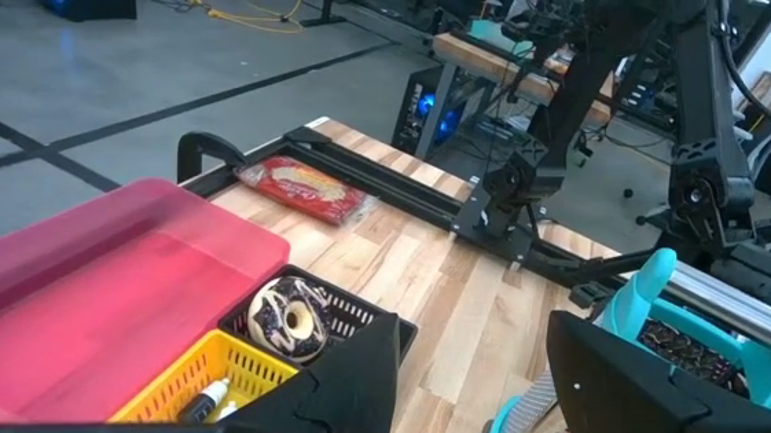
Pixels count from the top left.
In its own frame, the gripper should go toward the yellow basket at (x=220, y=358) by 20.1 centimetres left and 16.2 centimetres down.
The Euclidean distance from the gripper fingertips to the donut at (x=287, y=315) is 34.2 centimetres.
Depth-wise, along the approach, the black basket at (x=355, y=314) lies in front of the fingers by 31.9 centimetres.
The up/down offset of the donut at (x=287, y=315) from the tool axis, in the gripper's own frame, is 14.2 centimetres down.
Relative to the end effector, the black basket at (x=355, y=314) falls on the left.
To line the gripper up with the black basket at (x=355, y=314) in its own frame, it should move 9.9 centimetres left and 16.5 centimetres down.
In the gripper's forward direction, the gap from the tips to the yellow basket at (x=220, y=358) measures 23.2 centimetres.
